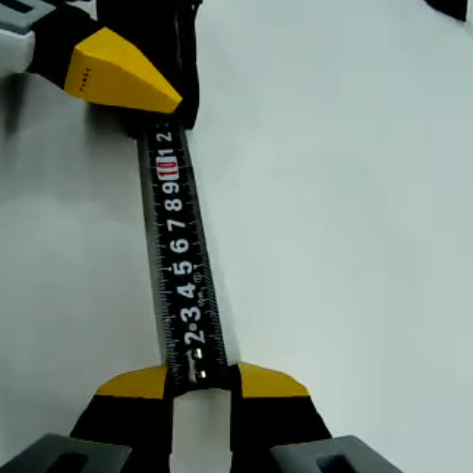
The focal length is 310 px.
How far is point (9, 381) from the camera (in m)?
0.120
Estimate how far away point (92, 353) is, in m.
0.128
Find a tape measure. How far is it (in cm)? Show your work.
Position in the image: (185, 292)
Edges: (152, 261), (206, 251)
Apparent size = √((206 - 152)² + (261 - 251)²) = 55 px
True size ≈ 2.2 cm
Distance from the camera = focal length × true size / apparent size = 310 × 2.2 / 55 = 12.4 cm
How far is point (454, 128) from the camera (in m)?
0.177
